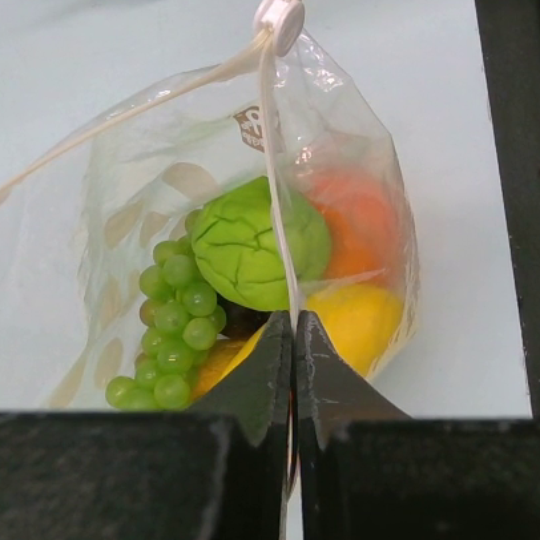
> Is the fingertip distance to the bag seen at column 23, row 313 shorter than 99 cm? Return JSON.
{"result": true}
